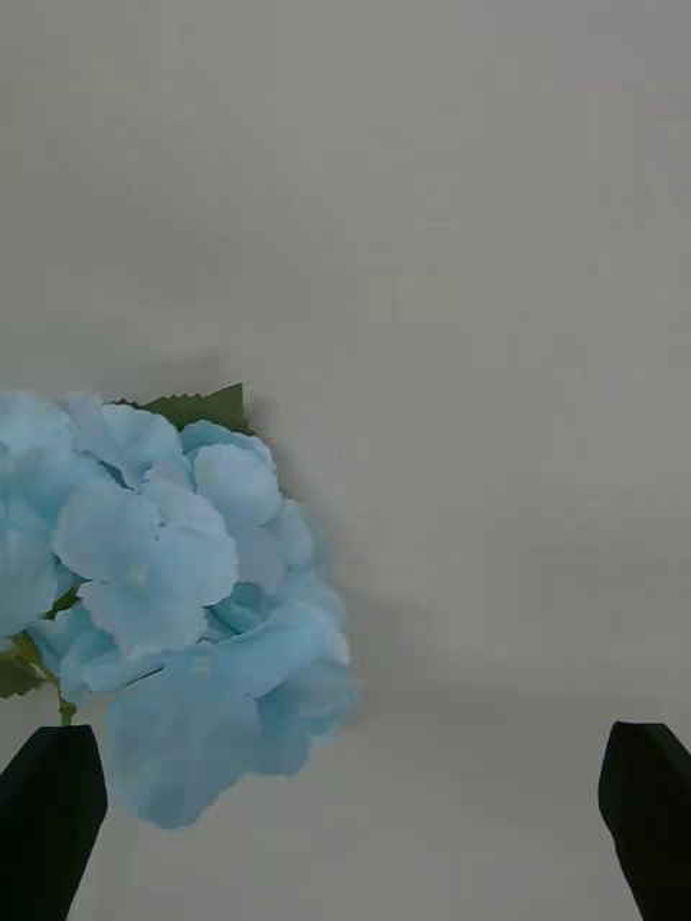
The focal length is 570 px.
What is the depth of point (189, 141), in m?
0.17
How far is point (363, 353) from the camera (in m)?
0.19
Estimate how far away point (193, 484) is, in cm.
15.5
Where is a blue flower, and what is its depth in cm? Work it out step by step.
Location: (154, 570)
Opposite edges: (111, 484), (195, 640)
Size in pixels = sqrt((195 - 111)**2 + (640 - 484)**2) = 177 px
True size ~ 4.4 cm
Depth = focal length * true size / size in pixels = 570 * 4.4 / 177 = 14.2 cm
